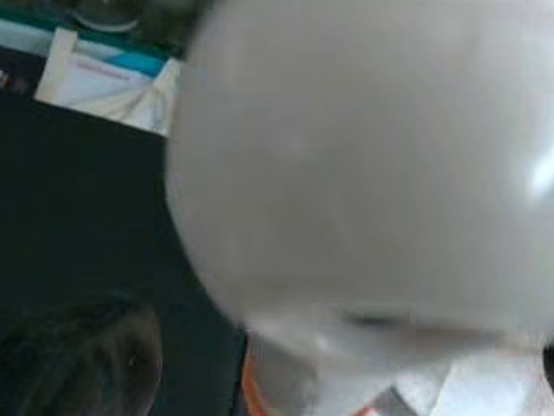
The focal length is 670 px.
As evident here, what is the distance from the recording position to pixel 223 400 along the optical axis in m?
0.389

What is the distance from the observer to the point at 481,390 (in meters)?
0.892

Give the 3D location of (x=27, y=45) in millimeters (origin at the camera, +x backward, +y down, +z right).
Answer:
(-802, -184, -284)

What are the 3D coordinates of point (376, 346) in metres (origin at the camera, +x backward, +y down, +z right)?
(-0.071, 0.015, 0.011)

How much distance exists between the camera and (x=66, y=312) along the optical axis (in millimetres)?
83

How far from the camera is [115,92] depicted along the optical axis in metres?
0.790

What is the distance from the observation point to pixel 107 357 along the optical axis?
0.079 metres

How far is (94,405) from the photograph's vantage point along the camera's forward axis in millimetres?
75

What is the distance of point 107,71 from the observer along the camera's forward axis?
801 mm

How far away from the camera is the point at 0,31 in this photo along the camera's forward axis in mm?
799

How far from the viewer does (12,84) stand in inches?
29.98

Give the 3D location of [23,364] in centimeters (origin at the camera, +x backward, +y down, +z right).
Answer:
(-7.2, 1.7, -2.7)
